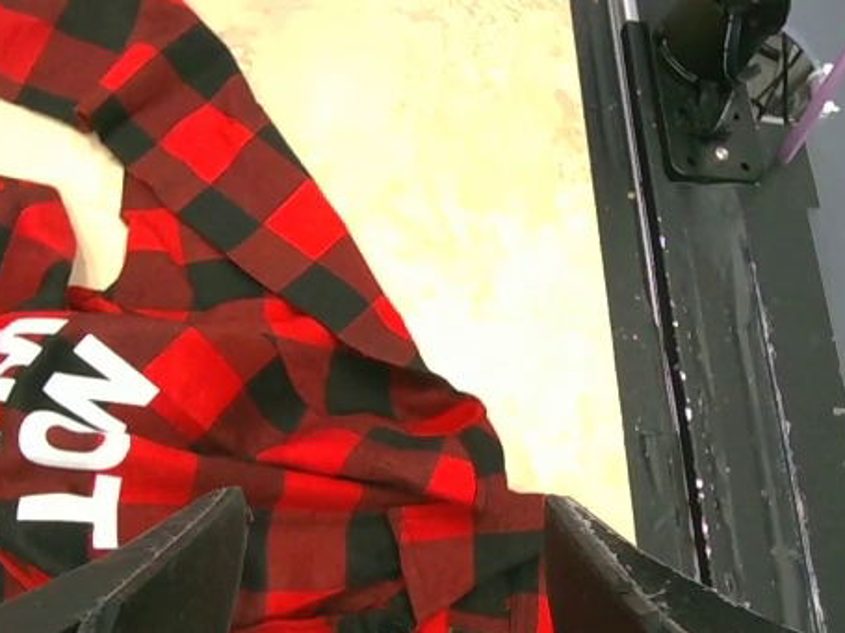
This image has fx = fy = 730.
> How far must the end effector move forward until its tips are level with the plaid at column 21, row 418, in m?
The plaid at column 21, row 418 is 0.091 m ahead.
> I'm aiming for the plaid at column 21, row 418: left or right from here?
Going by the photo, left.
